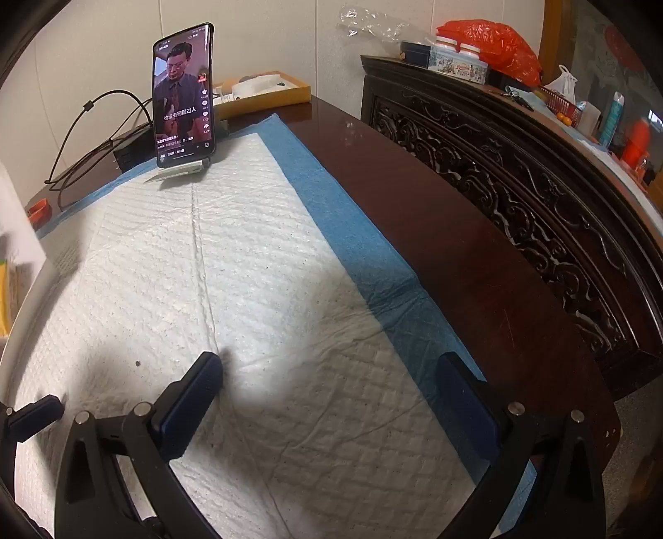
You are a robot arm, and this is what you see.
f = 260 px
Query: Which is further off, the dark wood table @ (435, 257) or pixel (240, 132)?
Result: pixel (240, 132)
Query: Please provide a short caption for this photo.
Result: Robot grippers over a pad-covered table
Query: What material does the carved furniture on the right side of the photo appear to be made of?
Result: It appears to be made of dark wood.
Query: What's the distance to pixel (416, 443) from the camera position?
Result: 9.1 cm
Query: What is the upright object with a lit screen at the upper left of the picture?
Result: A smartphone
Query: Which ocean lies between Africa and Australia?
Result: The Indian Ocean lies between Africa and Australia.
